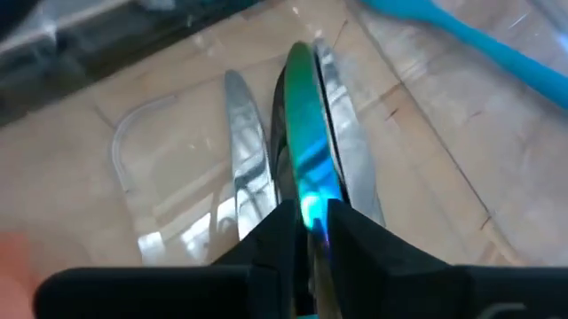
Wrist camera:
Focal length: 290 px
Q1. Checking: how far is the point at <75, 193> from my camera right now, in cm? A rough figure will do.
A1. Around 13 cm.

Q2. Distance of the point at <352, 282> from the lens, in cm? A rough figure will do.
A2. Roughly 7 cm.

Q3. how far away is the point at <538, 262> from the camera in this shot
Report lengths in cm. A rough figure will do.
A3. It's 15 cm away.

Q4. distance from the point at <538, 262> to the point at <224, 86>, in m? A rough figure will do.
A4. I get 0.19 m.

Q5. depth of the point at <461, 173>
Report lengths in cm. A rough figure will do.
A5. Its depth is about 16 cm.

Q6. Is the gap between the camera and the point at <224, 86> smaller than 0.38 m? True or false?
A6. true

